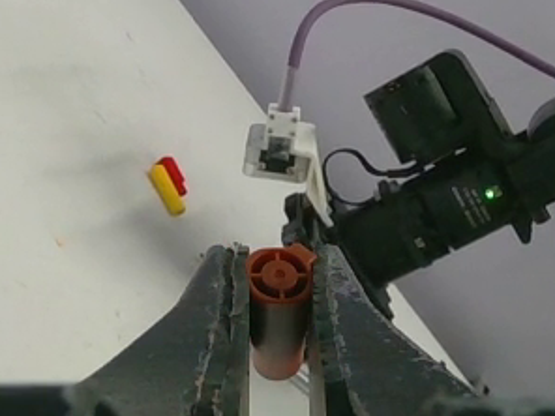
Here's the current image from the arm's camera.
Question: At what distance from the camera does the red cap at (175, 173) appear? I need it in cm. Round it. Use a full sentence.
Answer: Looking through the camera, the red cap at (175, 173) is about 58 cm away.

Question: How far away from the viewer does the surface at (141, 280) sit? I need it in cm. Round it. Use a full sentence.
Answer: The surface at (141, 280) has a depth from the camera of 49 cm.

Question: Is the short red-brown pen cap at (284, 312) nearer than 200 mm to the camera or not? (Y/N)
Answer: Y

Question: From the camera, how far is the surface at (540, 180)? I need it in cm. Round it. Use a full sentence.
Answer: Seen from the camera, the surface at (540, 180) lies at a depth of 44 cm.

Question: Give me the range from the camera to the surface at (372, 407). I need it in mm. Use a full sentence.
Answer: The estimated depth of the surface at (372, 407) from the camera is 70 mm.

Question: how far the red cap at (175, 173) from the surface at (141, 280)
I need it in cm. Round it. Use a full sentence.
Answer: The actual distance between the red cap at (175, 173) and the surface at (141, 280) is close to 12 cm.

